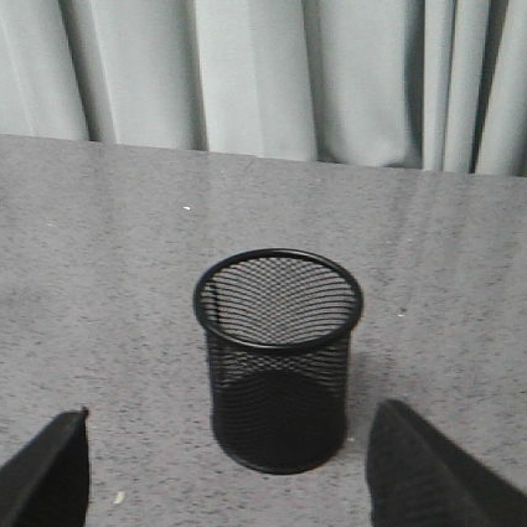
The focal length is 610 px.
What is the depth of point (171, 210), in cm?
60.3
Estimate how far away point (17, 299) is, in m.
0.487
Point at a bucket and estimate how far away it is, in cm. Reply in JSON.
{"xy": [279, 361], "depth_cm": 29.7}
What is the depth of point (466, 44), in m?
0.603
